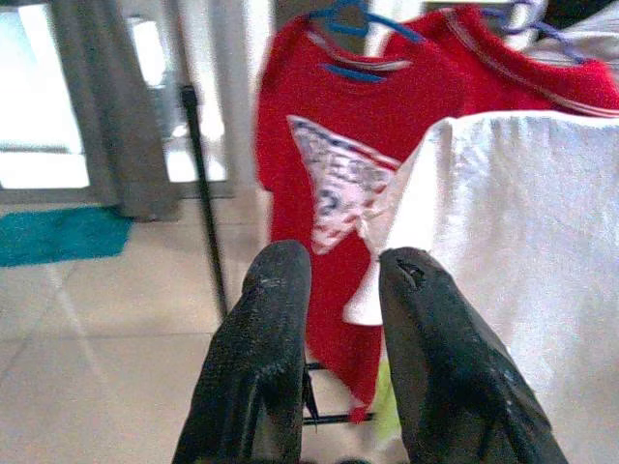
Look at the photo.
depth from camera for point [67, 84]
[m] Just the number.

1.214

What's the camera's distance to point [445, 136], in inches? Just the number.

13.2

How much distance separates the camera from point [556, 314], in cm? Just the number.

37.7

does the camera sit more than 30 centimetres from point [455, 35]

Yes

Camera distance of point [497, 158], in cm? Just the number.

33.9

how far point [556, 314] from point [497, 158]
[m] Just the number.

0.166

